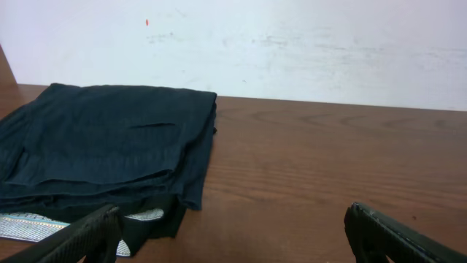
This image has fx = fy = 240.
Input: How far does the TCP still need to travel forward to reach the level of the cloth near (104, 145)? Tell me briefly.
Output: Approximately 190 millimeters.
Input: quick check: the cloth near (104, 145) left or right of the tool tip
Tell me briefly.
Output: Easy: left.
